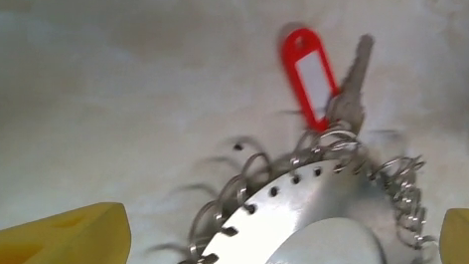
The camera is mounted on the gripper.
**Question:** Toward which side of the picture must the metal key be pushed to come into line with the gripper?
**Answer:** left

**Question:** Tell me the move, in the camera's own directions (left/right, up/down, forward/back), that brings the red tag seen at column 307, row 77 to where the metal key seen at column 353, row 89 is.
**Answer:** right: 0.023 m, down: 0.006 m, forward: 0.015 m

